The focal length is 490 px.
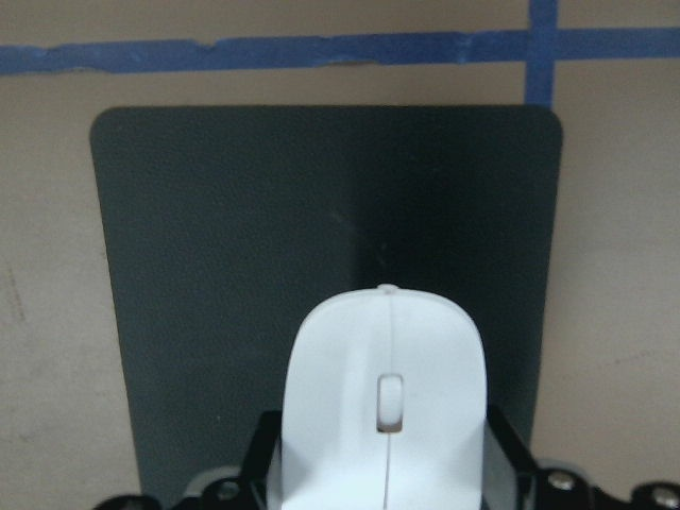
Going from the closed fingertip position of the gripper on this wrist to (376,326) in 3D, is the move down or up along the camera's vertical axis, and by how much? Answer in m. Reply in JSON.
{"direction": "up", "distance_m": 0.038}

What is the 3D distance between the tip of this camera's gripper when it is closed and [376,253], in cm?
6.2

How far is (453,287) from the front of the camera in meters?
0.187

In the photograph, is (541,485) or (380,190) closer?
(541,485)

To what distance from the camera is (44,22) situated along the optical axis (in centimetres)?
16.0

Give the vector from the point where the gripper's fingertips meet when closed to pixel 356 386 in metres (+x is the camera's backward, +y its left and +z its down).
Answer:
(0.023, 0.008, -0.021)

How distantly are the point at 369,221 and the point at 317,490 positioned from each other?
89mm

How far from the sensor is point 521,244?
0.602 ft

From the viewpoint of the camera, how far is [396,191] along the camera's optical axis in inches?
6.95

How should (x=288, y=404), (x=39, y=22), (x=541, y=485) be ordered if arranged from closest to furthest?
(x=541, y=485) < (x=288, y=404) < (x=39, y=22)

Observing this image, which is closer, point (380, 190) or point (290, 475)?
point (290, 475)

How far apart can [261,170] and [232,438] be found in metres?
0.111

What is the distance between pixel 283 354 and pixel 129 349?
0.060 meters

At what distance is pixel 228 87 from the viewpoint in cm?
16.7

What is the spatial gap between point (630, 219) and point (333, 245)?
0.111 meters

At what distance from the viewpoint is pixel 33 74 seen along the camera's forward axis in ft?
0.540

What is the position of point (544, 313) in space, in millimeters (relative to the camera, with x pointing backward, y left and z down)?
(-192, -79, 23)

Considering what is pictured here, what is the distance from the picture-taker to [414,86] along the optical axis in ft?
0.551

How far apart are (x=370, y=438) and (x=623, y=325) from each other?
0.120 meters

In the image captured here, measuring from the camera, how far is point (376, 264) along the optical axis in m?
0.183

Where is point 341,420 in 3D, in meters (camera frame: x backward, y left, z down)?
(-0.137, 0.000, 0.046)

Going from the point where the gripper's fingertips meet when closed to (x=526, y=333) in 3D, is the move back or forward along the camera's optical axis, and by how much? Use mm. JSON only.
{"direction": "forward", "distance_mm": 34}

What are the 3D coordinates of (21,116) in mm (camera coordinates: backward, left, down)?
(-168, 110, -47)

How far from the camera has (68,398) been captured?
198 mm

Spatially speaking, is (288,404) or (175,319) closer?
(288,404)

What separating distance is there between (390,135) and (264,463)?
0.366 feet

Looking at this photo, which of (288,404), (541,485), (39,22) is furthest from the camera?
(39,22)
